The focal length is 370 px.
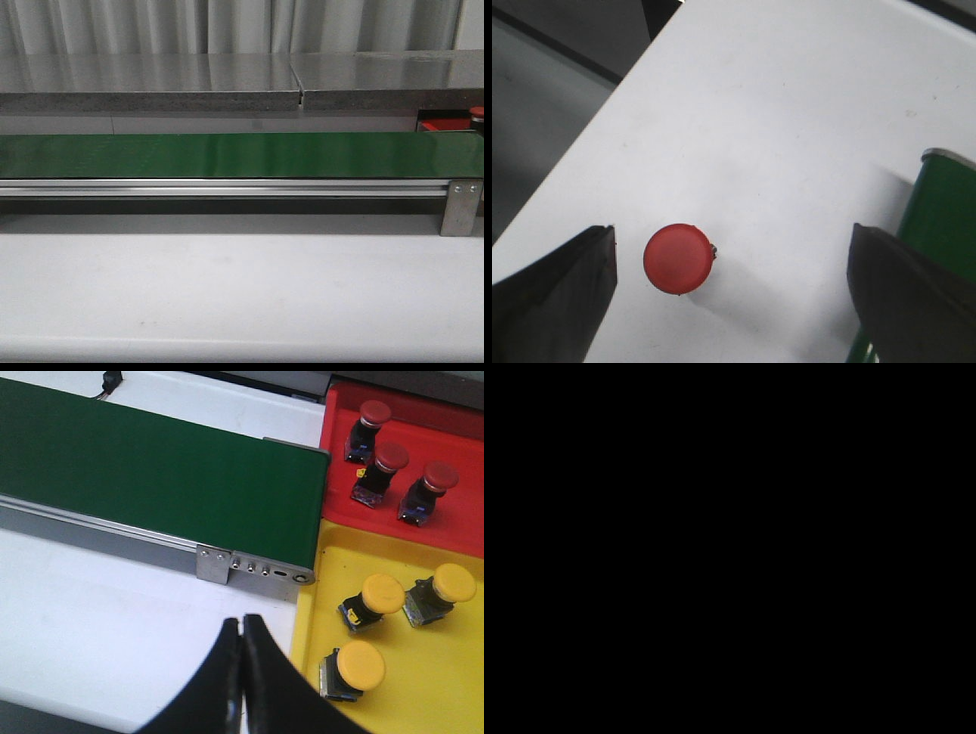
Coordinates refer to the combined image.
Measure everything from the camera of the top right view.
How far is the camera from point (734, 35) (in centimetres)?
34.3

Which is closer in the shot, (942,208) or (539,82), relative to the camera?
(942,208)

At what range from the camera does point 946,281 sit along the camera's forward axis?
0.253ft

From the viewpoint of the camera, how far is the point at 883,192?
304 mm

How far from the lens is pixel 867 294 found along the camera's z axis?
0.101m

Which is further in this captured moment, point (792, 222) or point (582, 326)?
point (792, 222)

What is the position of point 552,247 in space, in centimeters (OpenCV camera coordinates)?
(-13.4, 6.1, 27.6)

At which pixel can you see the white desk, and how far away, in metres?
[779,136], 0.315 metres

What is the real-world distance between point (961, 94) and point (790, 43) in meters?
0.162

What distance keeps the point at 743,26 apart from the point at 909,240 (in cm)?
23.4

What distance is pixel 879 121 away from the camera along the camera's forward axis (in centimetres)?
32.6

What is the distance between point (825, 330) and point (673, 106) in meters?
0.211

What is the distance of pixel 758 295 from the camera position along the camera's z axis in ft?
0.902

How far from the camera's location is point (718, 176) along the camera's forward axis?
301mm

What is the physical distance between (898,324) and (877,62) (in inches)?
12.04

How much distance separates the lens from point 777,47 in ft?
1.125

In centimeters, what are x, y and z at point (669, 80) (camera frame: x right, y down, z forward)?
(-5.7, -7.3, 32.4)

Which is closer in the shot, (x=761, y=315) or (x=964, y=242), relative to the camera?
(x=964, y=242)
